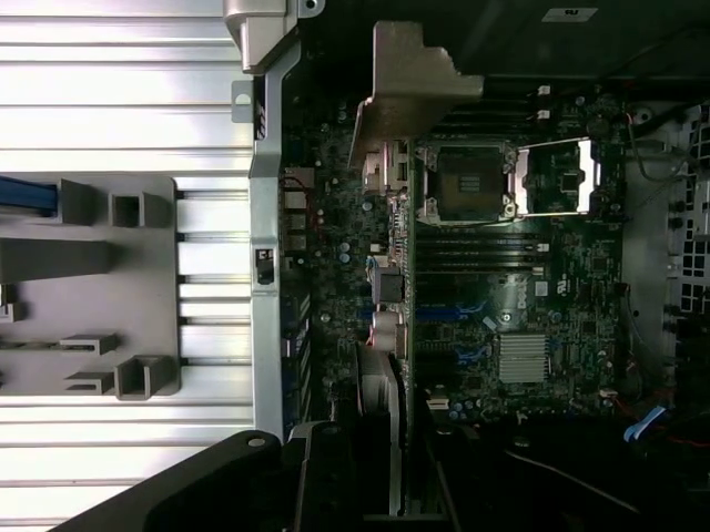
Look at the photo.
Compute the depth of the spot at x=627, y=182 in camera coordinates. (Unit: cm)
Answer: ~39.5 cm
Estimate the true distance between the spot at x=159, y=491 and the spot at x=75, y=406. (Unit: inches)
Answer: ~16.7 in
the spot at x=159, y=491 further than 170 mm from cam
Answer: no
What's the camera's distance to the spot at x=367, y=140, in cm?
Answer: ~13.4 cm
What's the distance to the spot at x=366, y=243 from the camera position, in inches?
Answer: ~15.5 in
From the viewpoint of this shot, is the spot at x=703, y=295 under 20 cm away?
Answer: no
